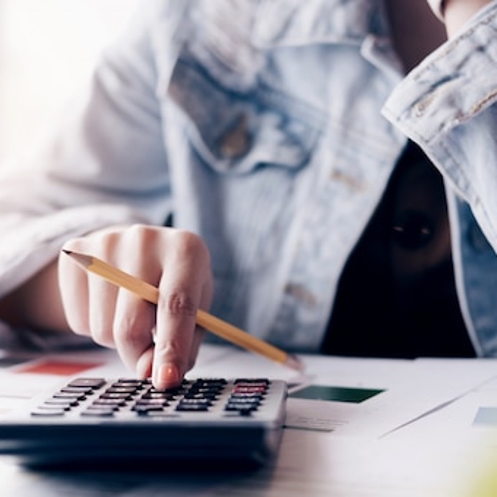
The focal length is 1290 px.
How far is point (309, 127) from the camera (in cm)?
95.4
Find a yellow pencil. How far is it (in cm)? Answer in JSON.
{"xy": [202, 317], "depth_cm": 73.6}
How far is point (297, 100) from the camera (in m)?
0.960
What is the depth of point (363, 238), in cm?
92.4
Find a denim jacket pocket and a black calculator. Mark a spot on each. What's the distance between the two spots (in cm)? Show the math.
Denim jacket pocket: pixel (237, 123), depth ≈ 97.6 cm
Black calculator: pixel (143, 424), depth ≈ 57.1 cm
Gap across the image ≈ 19.4 cm
Depth gap = 97.6 − 57.1 = 40.5 cm
Straight-line distance = √(gap across the image² + depth gap²) = √(19.4² + 40.5²) = 44.9 cm
